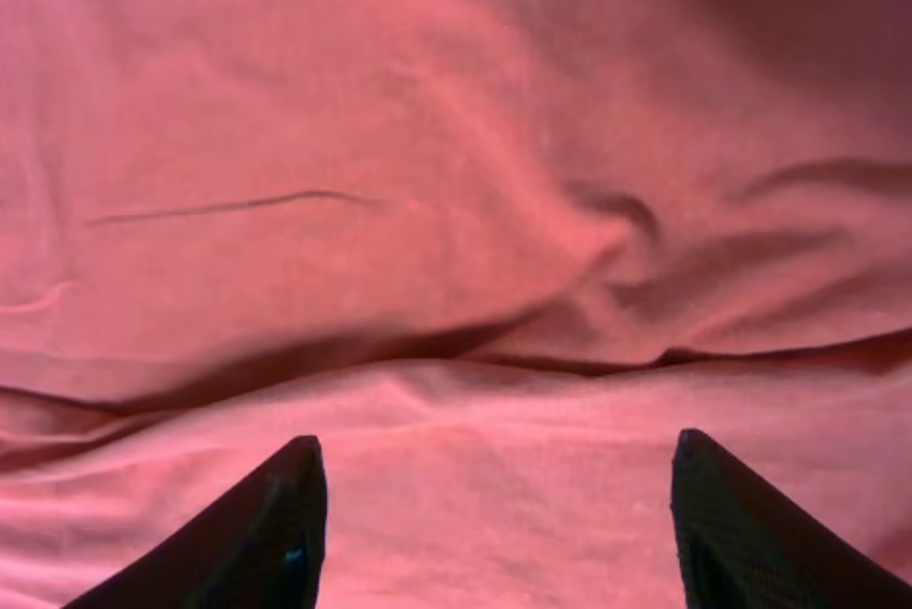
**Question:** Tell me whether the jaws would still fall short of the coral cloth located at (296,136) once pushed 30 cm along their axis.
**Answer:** no

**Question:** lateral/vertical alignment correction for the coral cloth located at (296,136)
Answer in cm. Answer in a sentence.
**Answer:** Shift it 6.9 cm left and 1.6 cm up.

